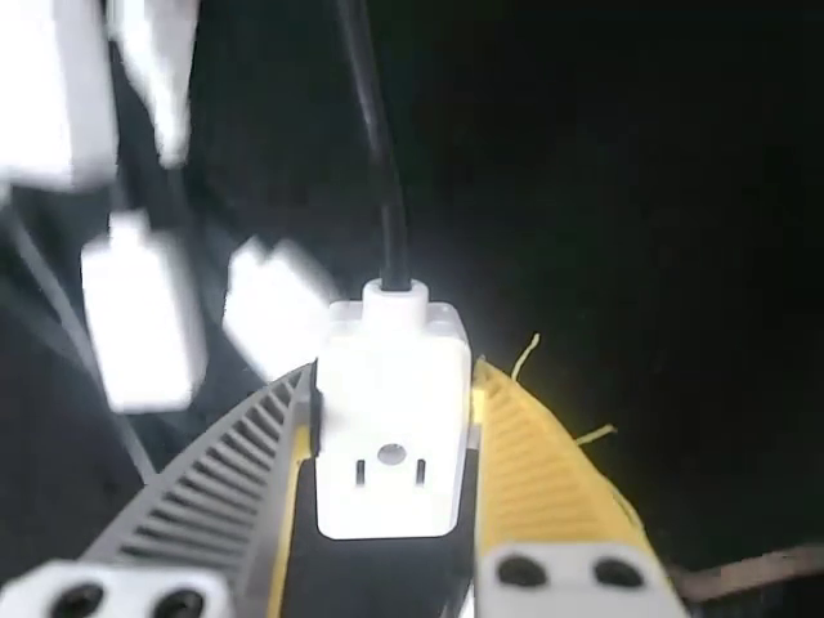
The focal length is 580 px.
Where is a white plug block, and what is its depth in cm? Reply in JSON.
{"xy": [393, 361], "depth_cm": 12.1}
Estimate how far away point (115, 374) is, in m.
0.20
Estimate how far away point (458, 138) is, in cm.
18.7
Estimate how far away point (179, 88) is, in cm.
16.9
